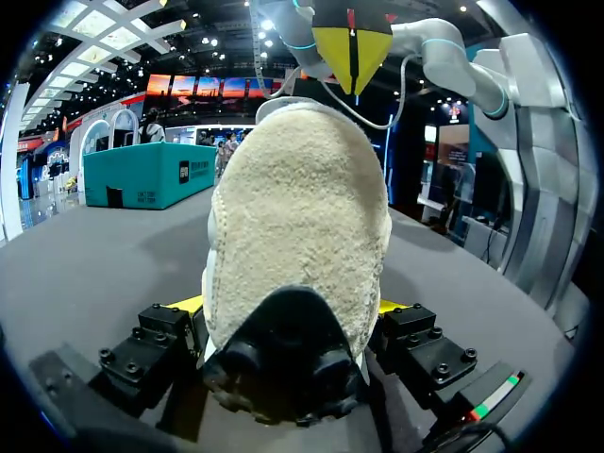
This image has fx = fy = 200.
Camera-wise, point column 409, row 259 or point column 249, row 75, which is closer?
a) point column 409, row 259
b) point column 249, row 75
a)
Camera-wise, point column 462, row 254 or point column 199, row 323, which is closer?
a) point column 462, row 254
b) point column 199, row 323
b)
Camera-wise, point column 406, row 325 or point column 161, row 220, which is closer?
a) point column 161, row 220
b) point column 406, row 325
b)
